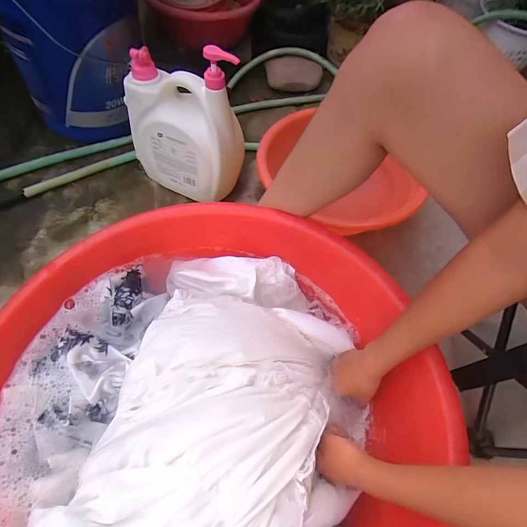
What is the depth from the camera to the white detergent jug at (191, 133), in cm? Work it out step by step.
Edge pixels: (206, 45), (205, 202)
True span across the line of sight ~ 33.0 cm
Span in the image = sqrt((206 - 205)**2 + (202 - 45)**2) = 157 px
Focal length ~ 320 px
Depth = focal length * true span / span in the image = 320 * 33.0 / 157 = 67.3 cm
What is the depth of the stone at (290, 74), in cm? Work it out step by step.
Edge pixels: (265, 71), (322, 74)
True span across the line of sight ~ 17.9 cm
Span in the image = sqrt((322 - 265)**2 + (74 - 71)**2) = 57 px
Depth = focal length * true span / span in the image = 320 * 17.9 / 57 = 100.5 cm
